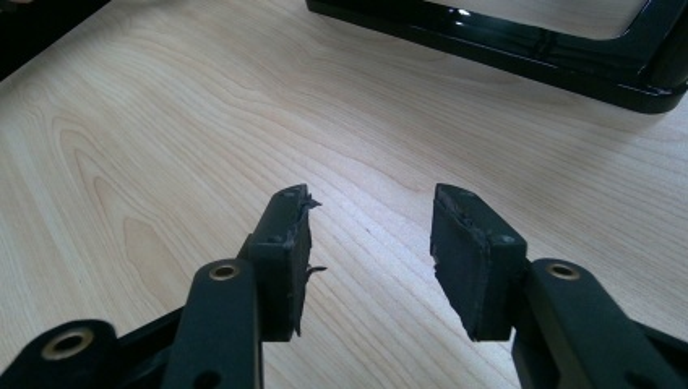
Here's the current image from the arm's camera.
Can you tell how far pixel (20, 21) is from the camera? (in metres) Approximately 0.442m.
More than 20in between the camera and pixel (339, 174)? No
